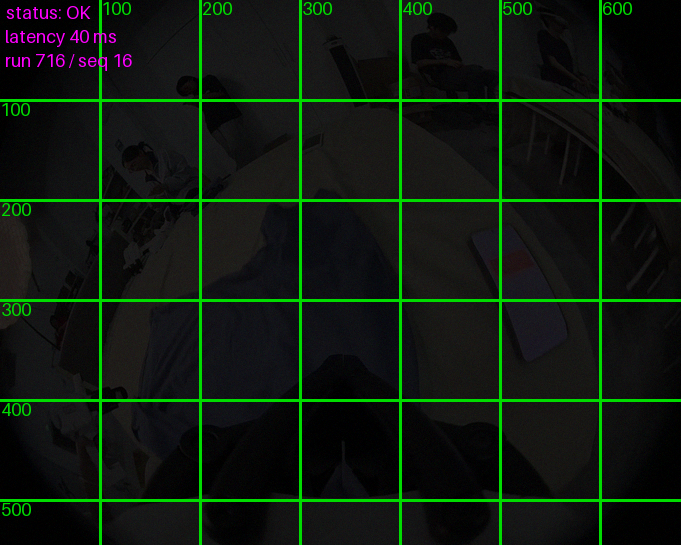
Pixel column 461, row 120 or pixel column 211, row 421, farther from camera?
Pixel column 461, row 120
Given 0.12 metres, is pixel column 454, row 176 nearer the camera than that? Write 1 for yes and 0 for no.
0
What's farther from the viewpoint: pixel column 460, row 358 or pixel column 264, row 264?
Pixel column 264, row 264
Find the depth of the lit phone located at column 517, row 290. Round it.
0.17 metres
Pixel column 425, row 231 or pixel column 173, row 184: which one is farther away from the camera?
Pixel column 173, row 184
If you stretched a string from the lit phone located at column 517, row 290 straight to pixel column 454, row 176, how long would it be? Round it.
0.23 metres
